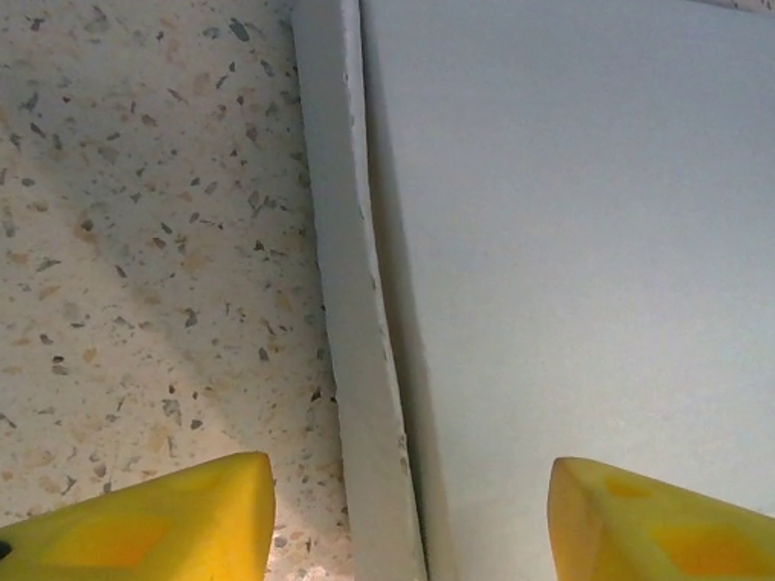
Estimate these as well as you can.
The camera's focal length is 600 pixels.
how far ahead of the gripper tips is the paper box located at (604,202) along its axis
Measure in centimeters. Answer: about 5.7 cm
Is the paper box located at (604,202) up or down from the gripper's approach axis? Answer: up
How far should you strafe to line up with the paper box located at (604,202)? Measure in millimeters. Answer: 42 mm to the right
